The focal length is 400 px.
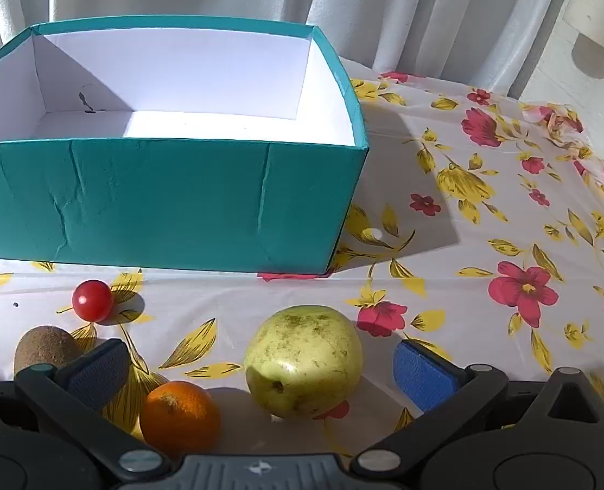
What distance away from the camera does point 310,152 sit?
0.204m

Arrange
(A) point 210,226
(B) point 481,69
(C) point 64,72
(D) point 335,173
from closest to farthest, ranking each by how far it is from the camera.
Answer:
1. (D) point 335,173
2. (A) point 210,226
3. (C) point 64,72
4. (B) point 481,69

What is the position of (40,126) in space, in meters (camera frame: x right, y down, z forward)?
(-0.272, -0.128, 0.348)

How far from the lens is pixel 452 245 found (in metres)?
0.339

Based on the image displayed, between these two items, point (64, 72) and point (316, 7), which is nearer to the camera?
point (64, 72)

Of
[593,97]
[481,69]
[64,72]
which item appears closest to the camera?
[64,72]

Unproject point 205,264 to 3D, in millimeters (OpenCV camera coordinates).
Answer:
(-64, 13, 264)

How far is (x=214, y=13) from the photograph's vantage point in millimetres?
464

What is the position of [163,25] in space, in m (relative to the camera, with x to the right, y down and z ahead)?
(-0.124, -0.205, 0.320)

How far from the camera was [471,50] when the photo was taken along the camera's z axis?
23.12 inches

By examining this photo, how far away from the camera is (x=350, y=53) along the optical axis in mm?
541

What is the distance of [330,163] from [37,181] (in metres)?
0.165

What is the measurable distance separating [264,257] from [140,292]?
0.282ft

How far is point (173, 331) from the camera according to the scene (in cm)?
23.9

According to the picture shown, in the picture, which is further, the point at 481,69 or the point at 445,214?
the point at 481,69

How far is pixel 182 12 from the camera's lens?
450 mm

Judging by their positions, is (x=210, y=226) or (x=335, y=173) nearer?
(x=335, y=173)

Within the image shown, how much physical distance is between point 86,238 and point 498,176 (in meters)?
0.428

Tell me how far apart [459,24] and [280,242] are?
20.40 inches

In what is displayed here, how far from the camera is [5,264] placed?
239 mm

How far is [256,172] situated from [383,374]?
0.148 metres

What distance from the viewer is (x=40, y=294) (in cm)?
23.2

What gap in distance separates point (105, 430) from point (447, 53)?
26.87 inches
